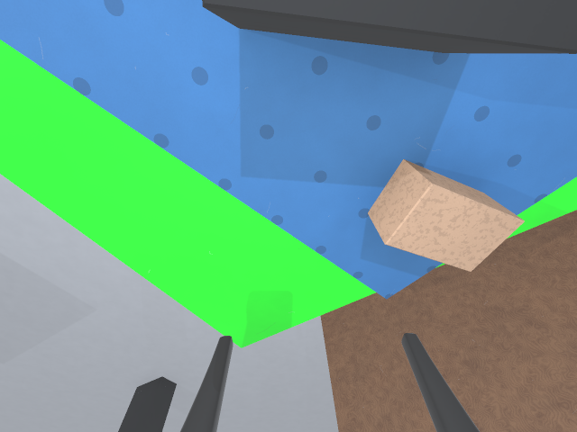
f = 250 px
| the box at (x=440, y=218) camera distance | 6 in. |
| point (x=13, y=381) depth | 63 in. |
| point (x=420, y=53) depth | 6 in. |
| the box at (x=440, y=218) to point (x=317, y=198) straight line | 3 in. |
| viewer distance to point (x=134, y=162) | 7 in. |
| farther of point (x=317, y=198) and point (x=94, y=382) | Point (x=94, y=382). |
